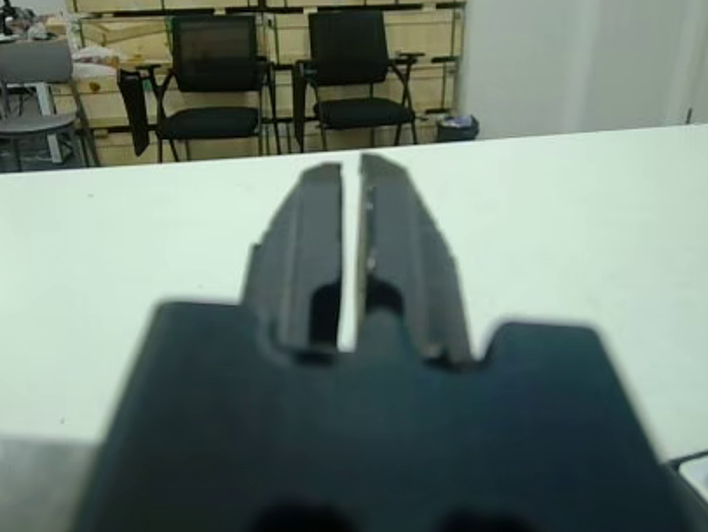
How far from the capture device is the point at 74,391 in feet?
0.944

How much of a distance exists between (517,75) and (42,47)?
2.616 m

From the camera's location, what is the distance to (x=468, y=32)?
2.907 meters

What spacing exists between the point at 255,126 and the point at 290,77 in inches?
24.80

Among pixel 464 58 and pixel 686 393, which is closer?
pixel 686 393

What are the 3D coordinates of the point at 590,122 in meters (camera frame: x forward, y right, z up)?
(2.996, 1.399, 0.848)

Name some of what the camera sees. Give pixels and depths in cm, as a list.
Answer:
- table stand chairs (218, 84): 270.4 cm

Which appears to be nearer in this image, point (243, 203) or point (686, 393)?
point (686, 393)

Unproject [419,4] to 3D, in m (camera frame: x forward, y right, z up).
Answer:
(3.071, 0.408, 1.629)

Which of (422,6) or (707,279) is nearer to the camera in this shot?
(707,279)

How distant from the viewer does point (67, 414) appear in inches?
10.77

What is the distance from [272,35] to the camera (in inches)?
114.32

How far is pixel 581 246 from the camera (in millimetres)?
426

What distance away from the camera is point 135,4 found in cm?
287.8

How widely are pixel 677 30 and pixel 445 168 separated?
2.886m

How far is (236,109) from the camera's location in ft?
8.899

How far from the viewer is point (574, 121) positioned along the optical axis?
3.006 meters

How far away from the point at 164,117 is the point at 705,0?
2901mm
